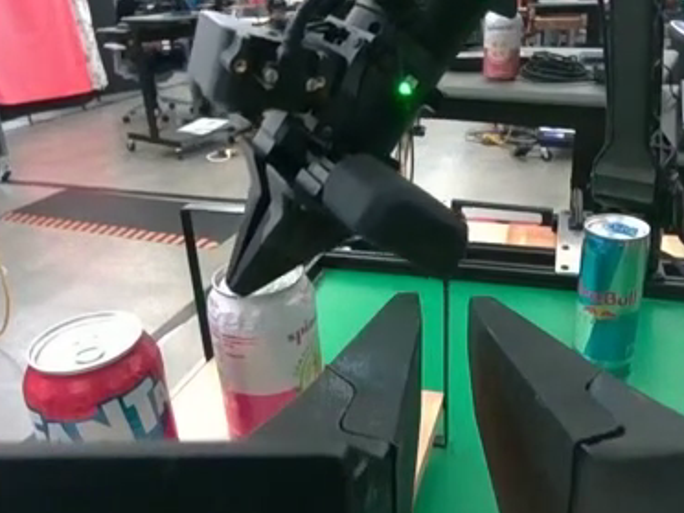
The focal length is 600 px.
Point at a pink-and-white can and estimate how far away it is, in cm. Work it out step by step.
Position in the image: (262, 352)
Edge pixels: (214, 355), (318, 345)
Size in pixels = √((318 − 214)² + (355 − 345)²) = 104 px
Actual size ≈ 6.7 cm
Depth = focal length × actual size / size in pixels = 600 × 6.7 / 104 = 38.7 cm
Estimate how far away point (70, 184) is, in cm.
367.0
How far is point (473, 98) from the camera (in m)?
1.02
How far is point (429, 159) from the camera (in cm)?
373.2
